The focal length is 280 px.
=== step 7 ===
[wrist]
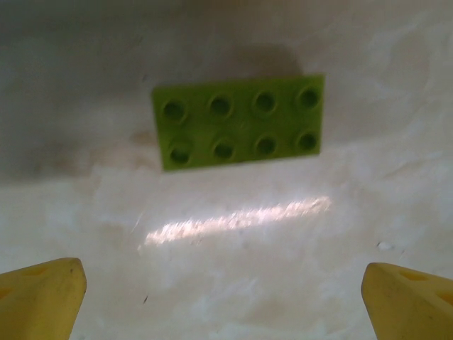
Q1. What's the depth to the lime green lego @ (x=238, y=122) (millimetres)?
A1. 102

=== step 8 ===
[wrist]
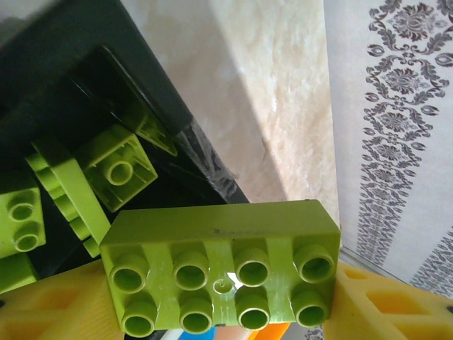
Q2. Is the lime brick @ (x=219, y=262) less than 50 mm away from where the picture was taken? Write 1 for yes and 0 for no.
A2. 0

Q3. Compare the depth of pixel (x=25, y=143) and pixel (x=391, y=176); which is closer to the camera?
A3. pixel (x=25, y=143)

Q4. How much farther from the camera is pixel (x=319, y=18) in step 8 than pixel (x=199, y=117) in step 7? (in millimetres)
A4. 147

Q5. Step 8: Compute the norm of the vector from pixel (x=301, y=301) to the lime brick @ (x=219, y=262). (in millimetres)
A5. 26

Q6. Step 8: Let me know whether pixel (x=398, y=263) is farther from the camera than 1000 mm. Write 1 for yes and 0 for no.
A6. 0

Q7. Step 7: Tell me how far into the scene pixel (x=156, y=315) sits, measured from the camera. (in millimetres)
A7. 154

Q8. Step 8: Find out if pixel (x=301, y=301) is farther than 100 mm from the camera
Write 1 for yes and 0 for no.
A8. 0

